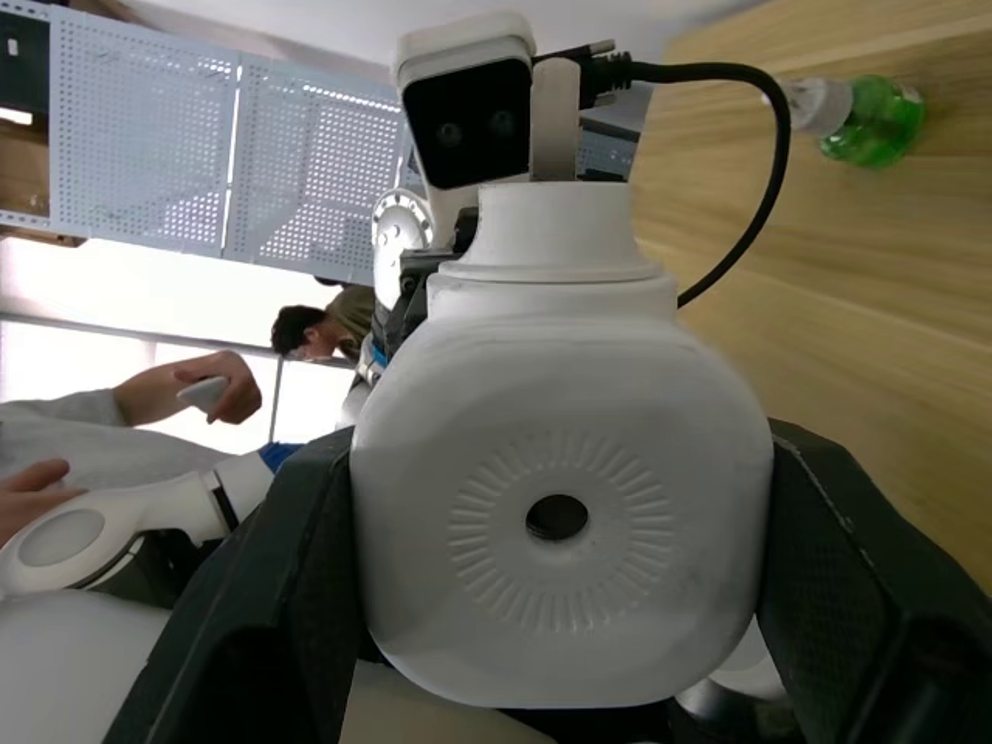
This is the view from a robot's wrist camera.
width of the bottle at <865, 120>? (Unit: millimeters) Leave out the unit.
47
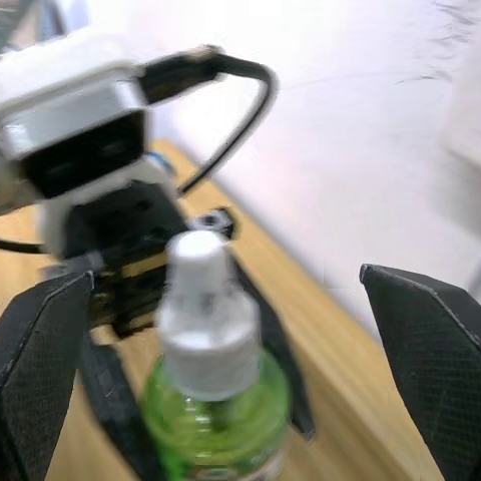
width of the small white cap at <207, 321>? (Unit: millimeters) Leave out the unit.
28
